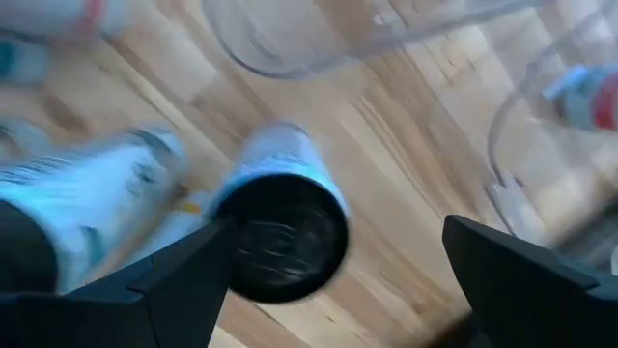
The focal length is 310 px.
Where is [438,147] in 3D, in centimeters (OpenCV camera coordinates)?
(11.0, -2.3, 27.7)

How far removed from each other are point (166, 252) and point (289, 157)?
0.205 feet

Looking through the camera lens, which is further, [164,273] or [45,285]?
[45,285]

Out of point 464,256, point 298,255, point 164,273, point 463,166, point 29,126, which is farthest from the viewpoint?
point 463,166

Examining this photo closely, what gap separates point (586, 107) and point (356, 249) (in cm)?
22.4

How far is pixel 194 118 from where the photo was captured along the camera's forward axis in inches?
9.70

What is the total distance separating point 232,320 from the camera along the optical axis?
0.306 meters

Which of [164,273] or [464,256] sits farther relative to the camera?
[464,256]

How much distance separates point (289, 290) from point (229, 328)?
0.233m

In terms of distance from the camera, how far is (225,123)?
9.85 inches

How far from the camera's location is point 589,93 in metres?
0.249

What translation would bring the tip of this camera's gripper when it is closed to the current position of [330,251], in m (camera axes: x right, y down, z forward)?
(-0.005, 0.010, 0.005)

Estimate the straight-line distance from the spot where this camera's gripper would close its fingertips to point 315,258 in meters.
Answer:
0.017

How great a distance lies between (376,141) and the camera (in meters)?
0.269

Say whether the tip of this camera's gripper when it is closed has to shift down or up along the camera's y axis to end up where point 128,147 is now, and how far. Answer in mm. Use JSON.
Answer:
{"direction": "up", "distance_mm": 34}

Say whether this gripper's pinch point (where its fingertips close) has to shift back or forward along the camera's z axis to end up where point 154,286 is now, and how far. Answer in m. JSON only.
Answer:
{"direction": "back", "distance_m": 0.049}

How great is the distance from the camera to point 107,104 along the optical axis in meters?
0.236

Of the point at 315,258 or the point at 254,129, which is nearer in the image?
the point at 315,258

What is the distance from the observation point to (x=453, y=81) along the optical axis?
0.261 m

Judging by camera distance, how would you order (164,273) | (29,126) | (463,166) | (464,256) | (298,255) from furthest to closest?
(463,166) → (29,126) → (298,255) → (464,256) → (164,273)

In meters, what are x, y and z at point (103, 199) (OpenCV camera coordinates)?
(-0.090, 0.011, 0.132)

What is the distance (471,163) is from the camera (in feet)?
0.936

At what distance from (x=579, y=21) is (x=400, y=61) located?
0.155 m

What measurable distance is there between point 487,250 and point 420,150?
0.667 feet

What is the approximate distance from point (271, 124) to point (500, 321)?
20.9 centimetres

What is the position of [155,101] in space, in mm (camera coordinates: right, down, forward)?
(-122, -56, 239)

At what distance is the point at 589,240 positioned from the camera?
1.025 feet
